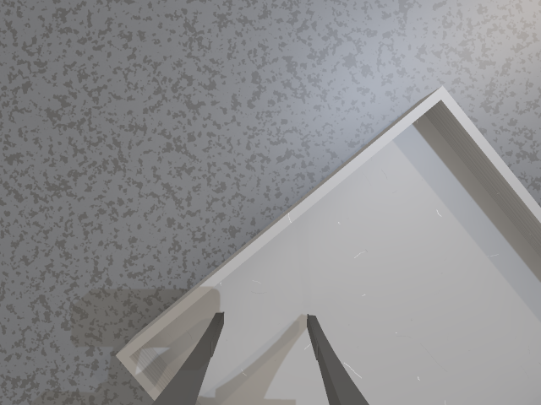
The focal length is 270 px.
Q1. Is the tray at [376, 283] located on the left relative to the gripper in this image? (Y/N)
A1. N

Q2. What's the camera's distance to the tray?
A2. approx. 15 cm

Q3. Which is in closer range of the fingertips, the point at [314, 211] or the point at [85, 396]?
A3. the point at [314, 211]

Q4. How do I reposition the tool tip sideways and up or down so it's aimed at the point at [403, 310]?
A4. 8 cm to the right, then 0 cm up

